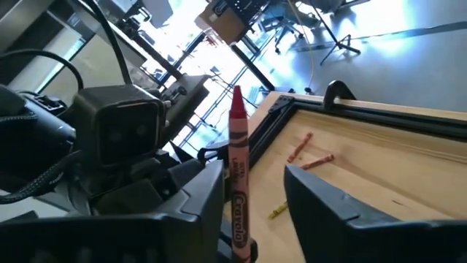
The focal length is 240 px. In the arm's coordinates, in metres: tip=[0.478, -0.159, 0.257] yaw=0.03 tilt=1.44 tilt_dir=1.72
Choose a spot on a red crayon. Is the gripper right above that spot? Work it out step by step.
Red crayon: pixel (238, 152)
Spot straight below the gripper: (260, 172)
Gap right in the image: about 0.003 m
Gap up in the image: about -0.005 m (as if seen from straight overhead; perspective puts the point's pixel above the landing spot)
Image right, in the arm's axes = (cos(yaw), sin(yaw)) = (cos(0.03), sin(0.03)) = (1.000, 0.030)
Image up, in the arm's axes = (-sin(yaw), cos(yaw)) = (-0.030, 1.000)
Move = gap right * image right + gap up * image up = 0.003 * (1.000, 0.030) + (-0.005) * (-0.030, 1.000) = (0.003, -0.005) m
Goal = tip + move = (0.478, -0.159) + (0.003, -0.005) = (0.481, -0.164) m
Distance to move = sqrt(0.003^2 + (-0.005)^2) = 0.006 m
Lined up (within 0.02 m)? 0.006 < 0.02, so yes
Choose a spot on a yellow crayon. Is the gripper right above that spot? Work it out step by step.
Yellow crayon: pixel (273, 215)
Spot straight below the gripper: (260, 172)
Gap right in the image: about -0.153 m (as if seen from straight overhead; perspective puts the point's pixel right of the landing spot)
Gap up in the image: about 0.210 m (as if seen from straight overhead; perspective puts the point's pixel below the landing spot)
Image right, in the arm's axes = (cos(yaw), sin(yaw)) = (cos(0.03), sin(0.03)) = (1.000, 0.030)
Image up, in the arm's axes = (-sin(yaw), cos(yaw)) = (-0.030, 1.000)
Move = gap right * image right + gap up * image up = -0.153 * (1.000, 0.030) + 0.210 * (-0.030, 1.000) = (-0.159, 0.205) m
Goal = tip + move = (0.478, -0.159) + (-0.159, 0.205) = (0.319, 0.046) m
Distance to move = sqrt((-0.159)^2 + 0.205^2) = 0.259 m
Lined up (within 0.02 m)? 0.259 >= 0.02, so no
